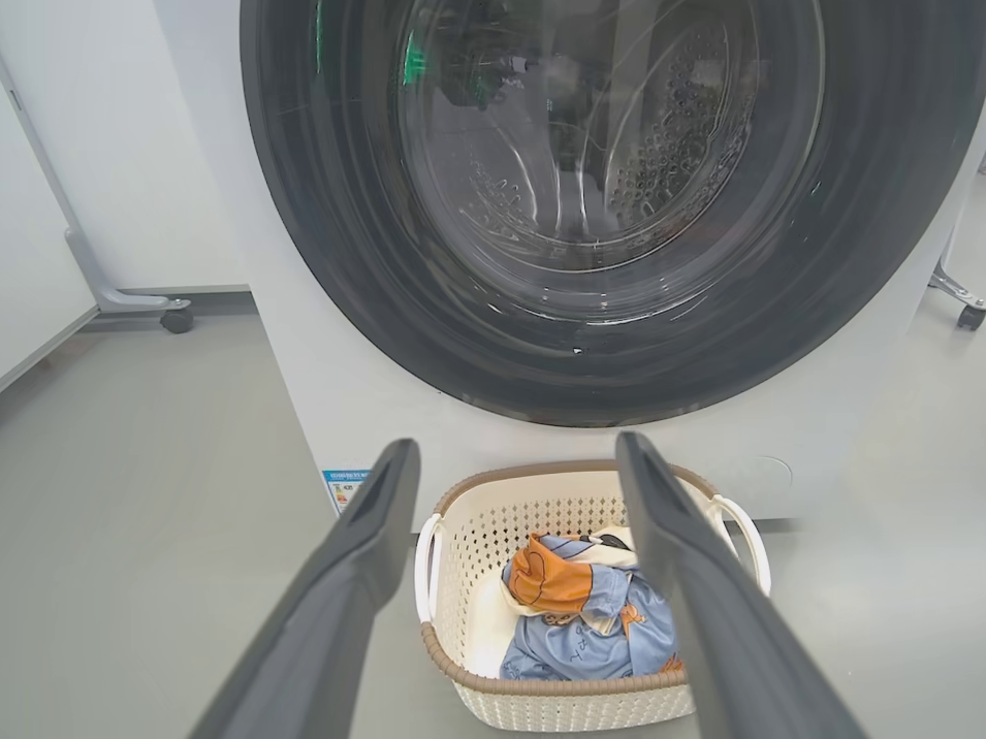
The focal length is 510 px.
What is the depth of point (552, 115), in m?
0.397
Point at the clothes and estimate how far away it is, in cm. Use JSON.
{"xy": [585, 620], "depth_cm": 47.4}
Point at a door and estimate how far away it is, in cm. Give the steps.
Location: (342, 255)
Opposite edges: (279, 211), (933, 211)
Span in pixels = 933 - 279 = 654 px
Actual span ≈ 47.1 cm
Depth = focal length * actual span / span in pixels = 510 * 47.1 / 654 = 36.7 cm
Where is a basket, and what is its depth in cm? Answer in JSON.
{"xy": [569, 709], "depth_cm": 39.3}
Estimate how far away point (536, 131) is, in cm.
40.4
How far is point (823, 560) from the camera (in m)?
0.599
